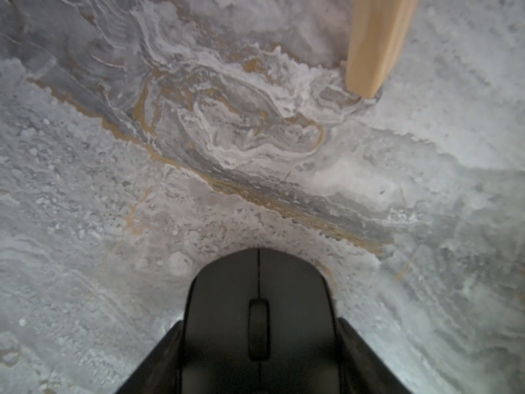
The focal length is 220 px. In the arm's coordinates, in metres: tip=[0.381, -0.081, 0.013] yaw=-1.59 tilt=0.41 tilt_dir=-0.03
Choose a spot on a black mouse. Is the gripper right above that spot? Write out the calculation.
Black mouse: pixel (227, 337)
Where the gripper would land: (260, 324)
Error right in the picture ~ -0.011 m
Error up in the picture ~ 0.010 m, after correcting for the viewing angle (in raw pixels, the point is below the landing spot)
Picture right, in the arm's axes = (cos(yaw), sin(yaw)) = (cos(-1.59), sin(-1.59)) = (-0.019, -1.000)
Picture up, in the arm's axes = (-sin(yaw), cos(yaw)) = (1.000, -0.019)
Move = error right * picture right + error up * picture up = -0.011 * (-0.019, -1.000) + 0.010 * (1.000, -0.019) = (0.010, 0.011) m
New position = tip + move = (0.381, -0.081) + (0.010, 0.011) = (0.391, -0.070) m
Length of the move = sqrt(0.010**2 + 0.011**2) = 0.015 m
Lined up (within 0.02 m)? 0.015 < 0.02, so yes
